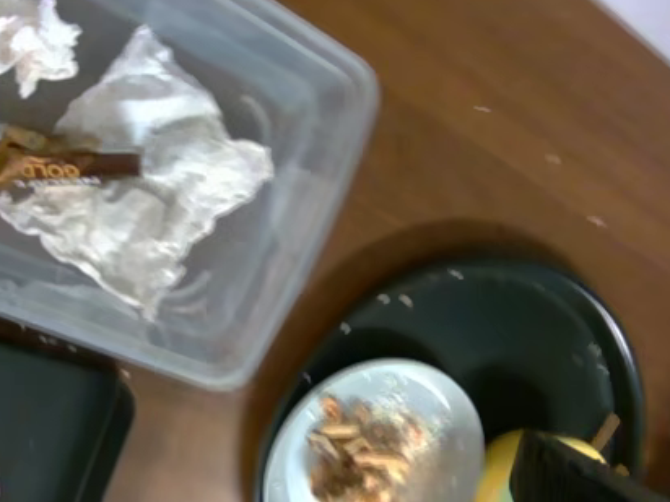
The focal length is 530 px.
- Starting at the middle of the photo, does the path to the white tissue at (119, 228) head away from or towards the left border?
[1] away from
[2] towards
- [2] towards
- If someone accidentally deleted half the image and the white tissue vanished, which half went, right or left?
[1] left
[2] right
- [1] left
